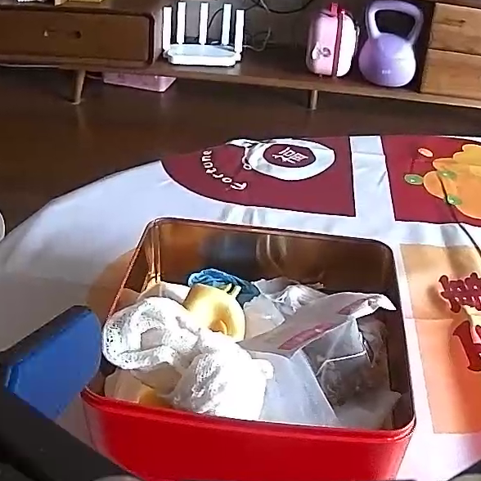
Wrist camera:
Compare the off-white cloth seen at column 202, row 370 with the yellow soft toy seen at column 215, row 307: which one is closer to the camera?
The off-white cloth sits closer.
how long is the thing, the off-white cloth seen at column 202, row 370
96 millimeters, roughly.
